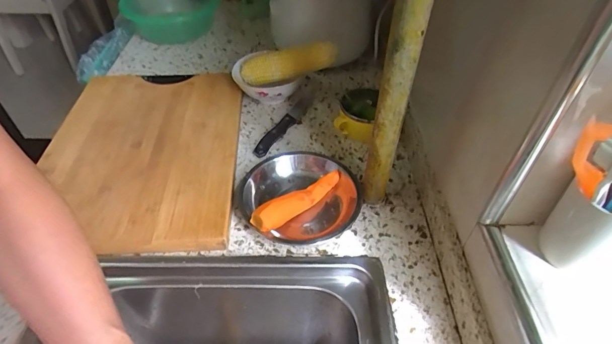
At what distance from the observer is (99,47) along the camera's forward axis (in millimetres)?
947

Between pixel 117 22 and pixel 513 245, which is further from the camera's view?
pixel 117 22

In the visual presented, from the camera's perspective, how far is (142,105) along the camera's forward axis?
67.6cm

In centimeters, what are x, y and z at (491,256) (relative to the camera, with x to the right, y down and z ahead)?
(18.7, 8.5, 37.9)

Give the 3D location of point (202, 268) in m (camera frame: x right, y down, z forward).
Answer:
(-0.128, 0.119, 0.466)

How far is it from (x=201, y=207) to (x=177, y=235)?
4.9 centimetres

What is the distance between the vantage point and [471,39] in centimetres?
67.4

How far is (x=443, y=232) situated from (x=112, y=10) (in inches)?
93.05

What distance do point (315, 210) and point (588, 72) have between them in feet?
1.133

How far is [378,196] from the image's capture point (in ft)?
1.725

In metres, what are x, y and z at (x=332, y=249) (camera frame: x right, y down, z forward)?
(0.034, 0.101, 0.491)

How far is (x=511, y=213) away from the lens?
14.83 inches

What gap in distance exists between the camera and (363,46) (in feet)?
2.531

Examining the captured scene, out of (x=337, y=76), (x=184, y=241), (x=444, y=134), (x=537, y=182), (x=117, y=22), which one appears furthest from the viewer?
(x=117, y=22)

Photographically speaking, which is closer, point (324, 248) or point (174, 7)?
point (324, 248)

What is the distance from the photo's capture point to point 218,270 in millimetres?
464

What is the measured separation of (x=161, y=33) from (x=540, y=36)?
0.767 metres

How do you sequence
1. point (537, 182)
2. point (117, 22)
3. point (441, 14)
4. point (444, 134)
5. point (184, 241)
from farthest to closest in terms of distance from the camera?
point (117, 22)
point (441, 14)
point (444, 134)
point (184, 241)
point (537, 182)

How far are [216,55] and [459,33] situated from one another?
0.504 m

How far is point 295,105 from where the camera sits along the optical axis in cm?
71.2

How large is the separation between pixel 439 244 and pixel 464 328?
102 mm

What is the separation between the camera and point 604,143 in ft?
0.780

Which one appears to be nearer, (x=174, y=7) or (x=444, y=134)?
(x=444, y=134)
